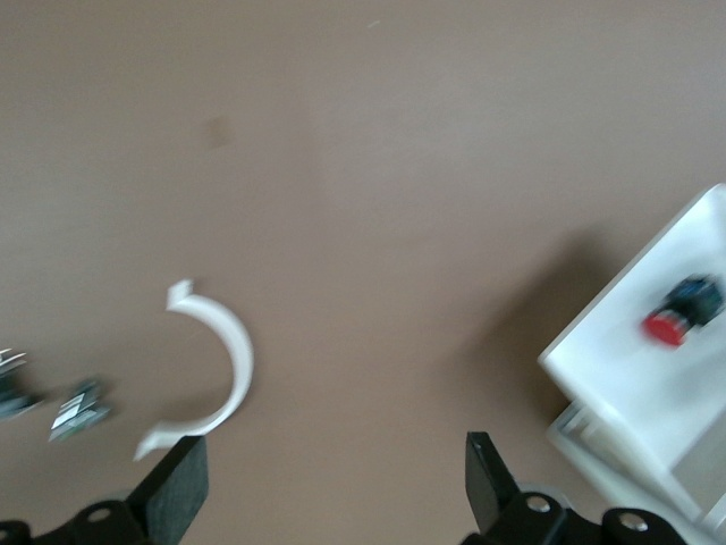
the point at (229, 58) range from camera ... 47.2 centimetres
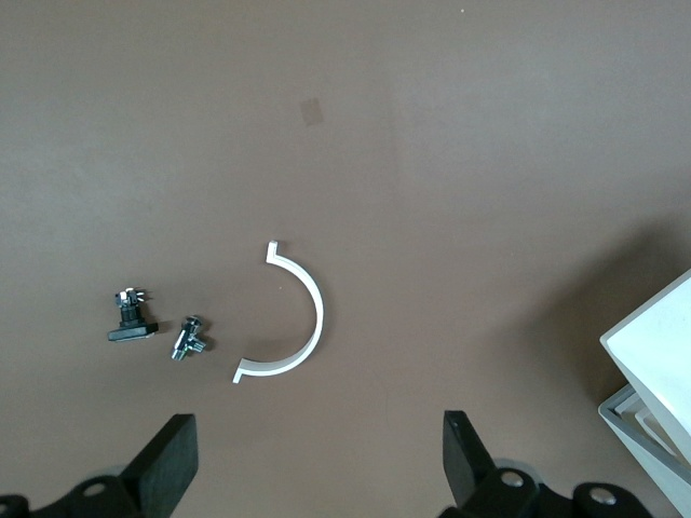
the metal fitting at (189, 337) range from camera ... 54.4 centimetres
